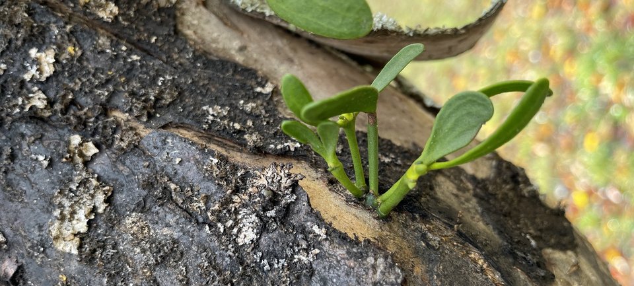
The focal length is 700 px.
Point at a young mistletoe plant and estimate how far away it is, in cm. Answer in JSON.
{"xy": [436, 146], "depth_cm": 17.1}
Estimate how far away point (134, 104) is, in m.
0.205
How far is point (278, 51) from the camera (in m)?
0.246
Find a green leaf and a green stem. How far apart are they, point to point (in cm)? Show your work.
Green leaf: at (506, 126), depth ≈ 15.1 cm
Green stem: at (373, 153), depth ≈ 18.9 cm
Difference across the image ≈ 2.7 cm
Depth difference = 18.9 - 15.1 = 3.8 cm
Straight-line distance = √(difference across the image² + depth difference²) = √(2.7² + 3.8²) = 4.7 cm
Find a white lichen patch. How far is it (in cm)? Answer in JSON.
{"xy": [76, 209], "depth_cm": 19.4}
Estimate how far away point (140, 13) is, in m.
0.224
